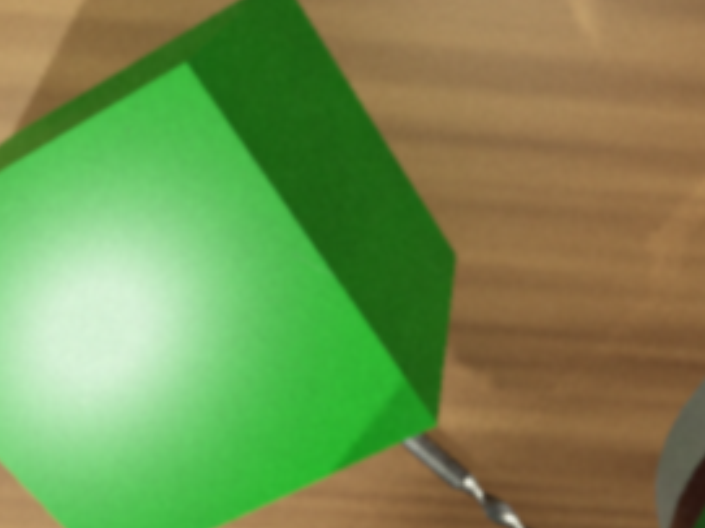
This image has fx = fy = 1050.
Q1. For the log: distance between the block at pixel (178,287) and the surface at (388,521) in cm? Roughly is fine. Leave out the unit.
A1. 8

Q2. What is the distance between the camera and the block at pixel (178,287) in cm? Roughly is fine. Leave out the unit.
A2. 11

Q3. Tell me how far into the scene the surface at (188,297) sits, measured from the camera. (Unit: cm) Roughly is fine. Leave out the unit.
A3. 11

Q4. How far back from the lens is the surface at (586,222) in cm? Roughly is fine. Leave out the unit.
A4. 14

Q5. Which is nearest the camera out of the surface at (388,521) and the surface at (594,224)?
A5. surface at (594,224)

Q6. Length of the straight line joining the surface at (586,222) and the surface at (188,297) in cm? Roughly is fine. Leave out the unit.
A6. 6

